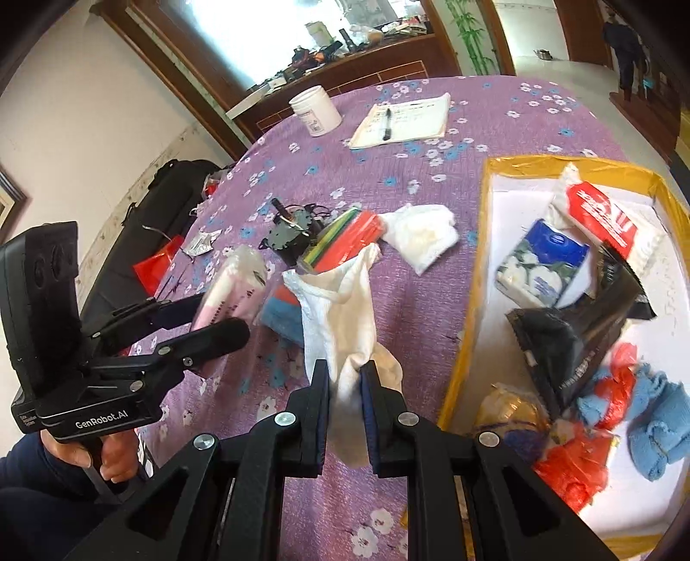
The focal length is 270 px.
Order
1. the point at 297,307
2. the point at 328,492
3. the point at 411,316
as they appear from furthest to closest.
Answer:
the point at 297,307, the point at 411,316, the point at 328,492

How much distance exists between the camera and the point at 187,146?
1402 mm

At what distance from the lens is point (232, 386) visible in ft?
0.879

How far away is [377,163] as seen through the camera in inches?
14.05

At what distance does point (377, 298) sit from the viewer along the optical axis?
0.240 meters

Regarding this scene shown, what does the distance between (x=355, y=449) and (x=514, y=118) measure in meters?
0.485

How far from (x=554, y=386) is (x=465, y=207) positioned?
0.201m

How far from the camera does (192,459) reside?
0.056 m

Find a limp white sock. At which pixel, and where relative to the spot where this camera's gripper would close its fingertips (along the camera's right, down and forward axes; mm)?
(340, 319), offset (-1, -27, -11)

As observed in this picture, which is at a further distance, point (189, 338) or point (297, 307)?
point (297, 307)

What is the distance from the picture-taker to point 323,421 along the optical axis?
0.269ft

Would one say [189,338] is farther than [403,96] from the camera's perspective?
No

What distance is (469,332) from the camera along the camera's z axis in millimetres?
151

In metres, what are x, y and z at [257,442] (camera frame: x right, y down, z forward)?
(-0.024, 0.042, 0.066)

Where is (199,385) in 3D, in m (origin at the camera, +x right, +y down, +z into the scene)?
(-0.185, 0.114, 0.297)

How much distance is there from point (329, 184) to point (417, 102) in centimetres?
29.1

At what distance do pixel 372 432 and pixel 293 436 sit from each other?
0.084 feet

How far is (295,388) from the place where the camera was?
0.760ft
